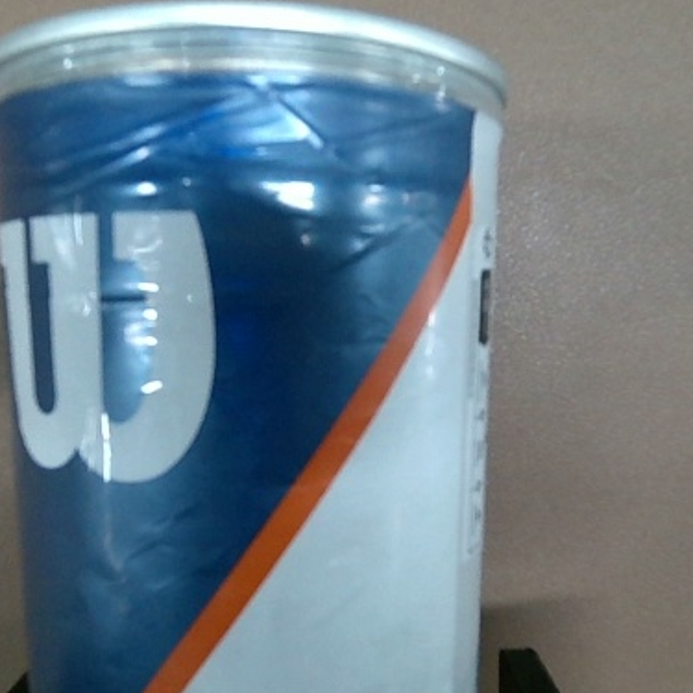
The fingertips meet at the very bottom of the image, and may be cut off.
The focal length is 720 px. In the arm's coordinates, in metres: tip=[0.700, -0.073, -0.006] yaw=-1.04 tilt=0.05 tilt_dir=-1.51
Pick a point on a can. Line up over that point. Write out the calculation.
Can: at (248, 189)
Where the gripper would land: (289, 662)
Gap right in the picture ~ -0.001 m
Gap up in the picture ~ 0.095 m
Picture right, in the arm's axes = (cos(yaw), sin(yaw)) = (cos(-1.04), sin(-1.04)) = (0.506, -0.862)
Picture up, in the arm's axes = (-sin(yaw), cos(yaw)) = (0.862, 0.506)
Move = gap right * picture right + gap up * picture up = -0.001 * (0.506, -0.862) + 0.095 * (0.862, 0.506) = (0.081, 0.049) m
Target = tip + move = (0.700, -0.073) + (0.081, 0.049) = (0.781, -0.024) m
Distance to move = sqrt(0.081**2 + 0.049**2) = 0.095 m
Lined up already (within 0.02 m)? 0.095 >= 0.02, so no
